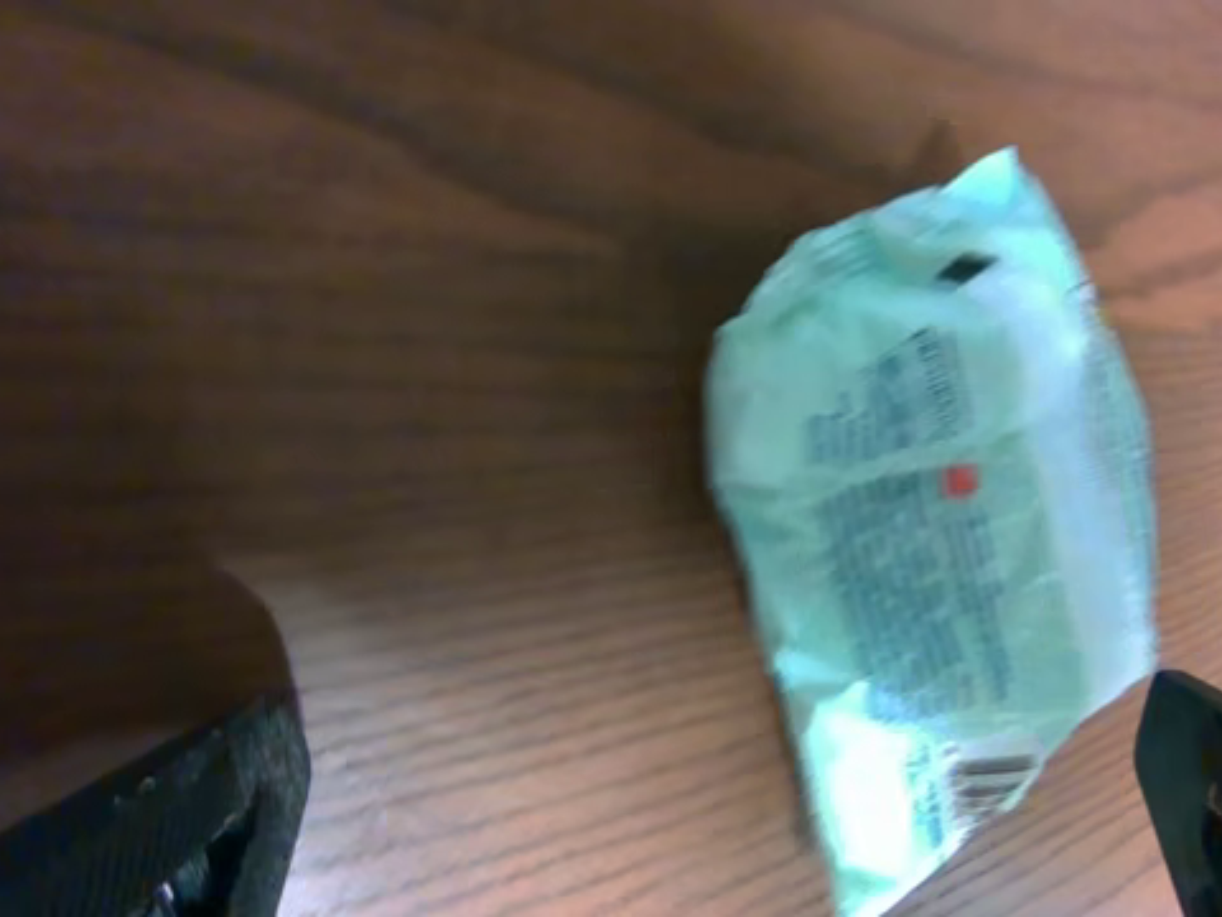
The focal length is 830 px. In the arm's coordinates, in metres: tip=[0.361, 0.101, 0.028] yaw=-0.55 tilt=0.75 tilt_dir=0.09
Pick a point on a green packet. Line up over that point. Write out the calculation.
Green packet: at (930, 429)
Where the gripper would land: (558, 682)
Gap right in the image ~ 0.037 m
Gap up in the image ~ 0.038 m
Image right, in the arm's axes = (cos(yaw), sin(yaw)) = (cos(-0.55), sin(-0.55)) = (0.853, -0.523)
Image up, in the arm's axes = (-sin(yaw), cos(yaw)) = (0.523, 0.853)
Move = gap right * image right + gap up * image up = 0.037 * (0.853, -0.523) + 0.038 * (0.523, 0.853) = (0.051, 0.013) m
Goal = tip + move = (0.361, 0.101) + (0.051, 0.013) = (0.412, 0.114) m
Length of the move = sqrt(0.051**2 + 0.013**2) = 0.053 m
Lined up before the move (within 0.02 m)? 0.053 >= 0.02, so no
